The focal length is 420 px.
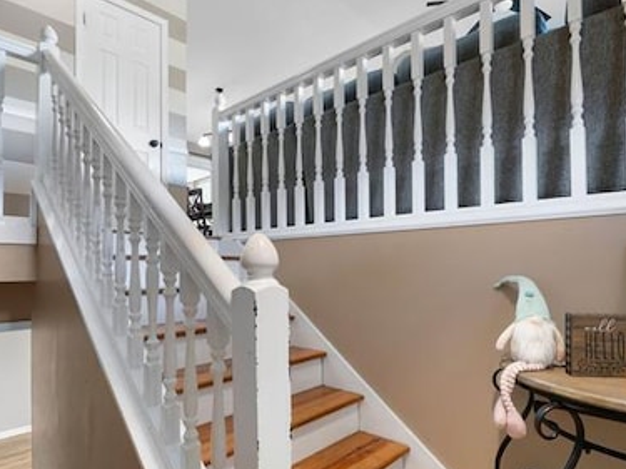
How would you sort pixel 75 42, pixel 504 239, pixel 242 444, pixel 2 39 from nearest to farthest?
pixel 242 444
pixel 504 239
pixel 2 39
pixel 75 42

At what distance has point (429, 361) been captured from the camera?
1.73 meters

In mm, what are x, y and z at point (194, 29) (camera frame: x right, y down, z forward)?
(-1115, -1946, 4281)

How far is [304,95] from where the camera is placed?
2523 millimetres

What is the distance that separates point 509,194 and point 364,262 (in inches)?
28.9

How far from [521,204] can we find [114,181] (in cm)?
139

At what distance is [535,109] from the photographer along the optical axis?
152 cm

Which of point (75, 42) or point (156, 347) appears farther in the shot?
point (75, 42)

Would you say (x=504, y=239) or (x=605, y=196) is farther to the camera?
(x=504, y=239)

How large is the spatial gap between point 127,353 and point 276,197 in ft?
4.78

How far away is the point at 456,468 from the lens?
1.61 m

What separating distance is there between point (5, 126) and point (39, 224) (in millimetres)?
1388

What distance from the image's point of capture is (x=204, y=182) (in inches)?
383

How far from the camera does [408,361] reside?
5.91ft

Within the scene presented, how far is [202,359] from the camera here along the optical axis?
1.90m

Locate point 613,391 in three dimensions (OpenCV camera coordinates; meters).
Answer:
(0.76, 0.40, 0.98)

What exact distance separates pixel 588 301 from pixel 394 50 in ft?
4.63

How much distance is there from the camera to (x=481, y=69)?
1684 mm

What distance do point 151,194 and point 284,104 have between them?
1587mm

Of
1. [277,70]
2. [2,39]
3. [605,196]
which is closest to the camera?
[605,196]

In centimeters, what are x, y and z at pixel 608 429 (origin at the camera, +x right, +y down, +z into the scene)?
(97, 64, 126)

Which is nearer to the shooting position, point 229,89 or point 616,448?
point 616,448

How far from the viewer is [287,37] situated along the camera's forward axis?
4289 millimetres
